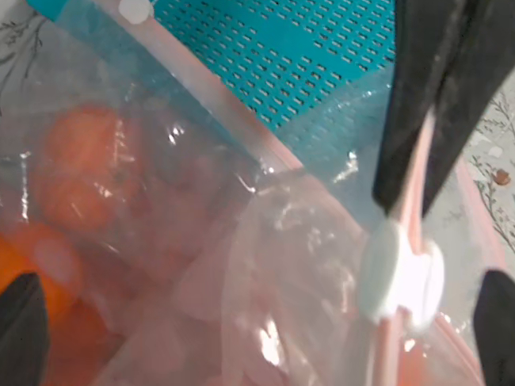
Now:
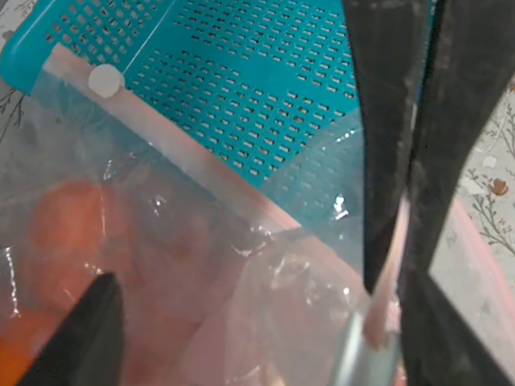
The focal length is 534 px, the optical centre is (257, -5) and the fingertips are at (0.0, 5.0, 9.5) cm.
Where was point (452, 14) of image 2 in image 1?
out of view
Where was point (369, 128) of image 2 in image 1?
[407, 39]
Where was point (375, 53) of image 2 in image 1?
out of view
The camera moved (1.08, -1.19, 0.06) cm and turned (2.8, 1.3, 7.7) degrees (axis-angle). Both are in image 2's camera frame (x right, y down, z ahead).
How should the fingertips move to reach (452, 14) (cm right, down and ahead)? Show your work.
In image 1: out of view, so can't triangulate
Depth ≈ 10.2 cm
Right of the camera = (x - centre x) · depth / focal length = (452 - 257) · 10.2 / 534 = 3.7 cm
Down from the camera = (y - centre y) · depth / focal length = (14 - (-5)) · 10.2 / 534 = 0.4 cm
Offset = (right, down, depth) - fingertips = (3.7, 0.4, 10.2) - (0.0, 5.0, 9.5) = (3.7, -4.6, 0.7) cm
If I closed now, would that point be between the fingertips? no
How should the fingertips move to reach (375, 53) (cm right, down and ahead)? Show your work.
In image 1: out of view, so can't triangulate
Depth ≈ 10.7 cm
Right of the camera = (x - centre x) · depth / focal length = (375 - 257) · 10.7 / 534 = 2.4 cm
Down from the camera = (y - centre y) · depth / focal length = (53 - (-5)) · 10.7 / 534 = 1.2 cm
Offset = (right, down, depth) - fingertips = (2.4, 1.2, 10.7) - (0.0, 5.0, 9.5) = (2.4, -3.8, 1.2) cm
If I closed now, would that point be between the fingertips? no
